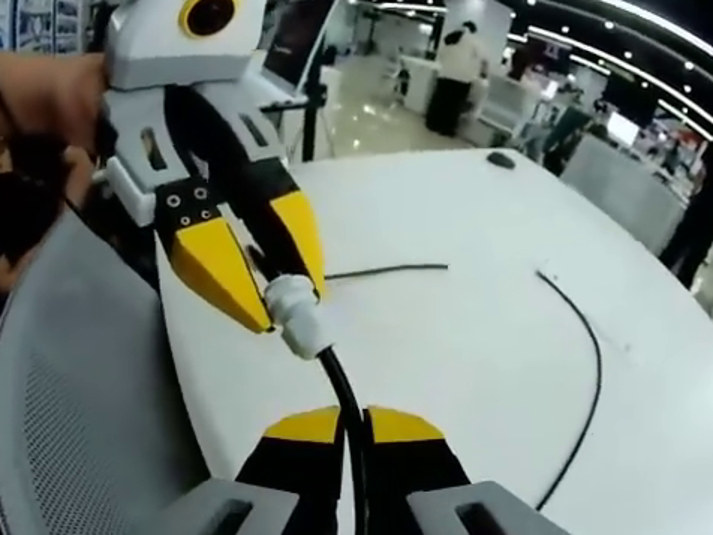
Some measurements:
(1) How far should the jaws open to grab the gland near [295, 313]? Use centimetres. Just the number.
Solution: 1.8
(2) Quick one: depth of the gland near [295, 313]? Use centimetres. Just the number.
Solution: 11.5
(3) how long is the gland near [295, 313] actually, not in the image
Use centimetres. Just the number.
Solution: 3.4
